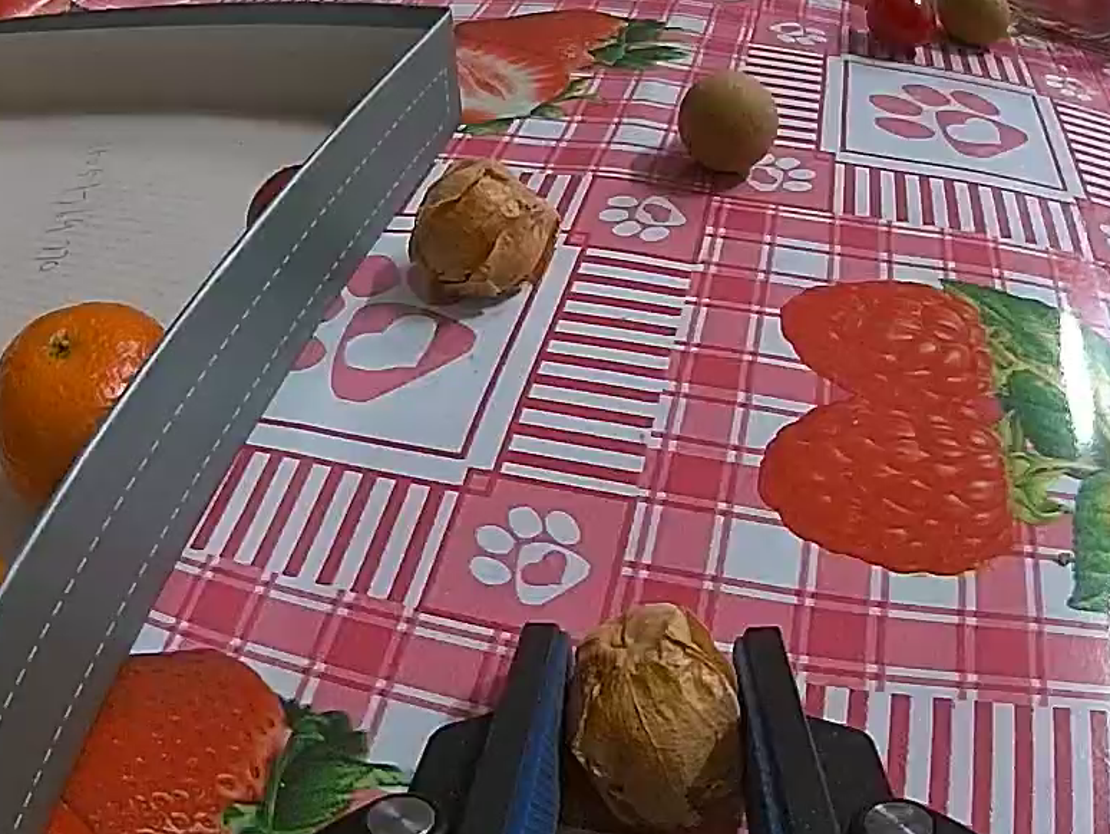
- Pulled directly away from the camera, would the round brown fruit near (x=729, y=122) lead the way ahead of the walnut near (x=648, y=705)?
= yes
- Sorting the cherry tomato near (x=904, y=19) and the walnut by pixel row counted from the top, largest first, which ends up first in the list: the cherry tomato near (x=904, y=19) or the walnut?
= the walnut
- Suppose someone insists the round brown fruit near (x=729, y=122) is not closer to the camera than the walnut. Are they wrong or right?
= right
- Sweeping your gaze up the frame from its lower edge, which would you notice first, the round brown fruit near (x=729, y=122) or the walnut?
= the walnut
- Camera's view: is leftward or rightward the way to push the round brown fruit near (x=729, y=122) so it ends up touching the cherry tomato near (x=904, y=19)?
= rightward
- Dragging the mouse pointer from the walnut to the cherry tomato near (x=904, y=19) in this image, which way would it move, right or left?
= right
